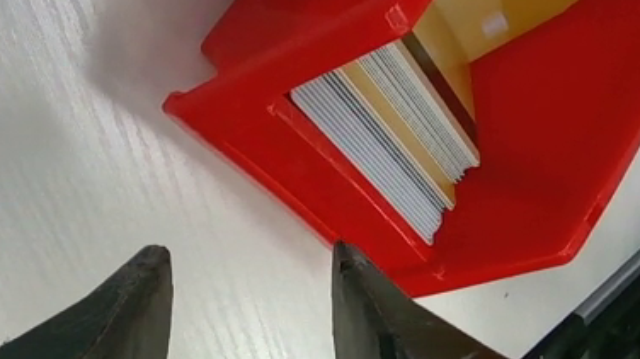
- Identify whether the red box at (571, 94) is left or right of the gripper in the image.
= right
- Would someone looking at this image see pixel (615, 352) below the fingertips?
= yes
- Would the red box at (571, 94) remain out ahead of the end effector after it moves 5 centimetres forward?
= yes
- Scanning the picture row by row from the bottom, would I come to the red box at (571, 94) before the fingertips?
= no
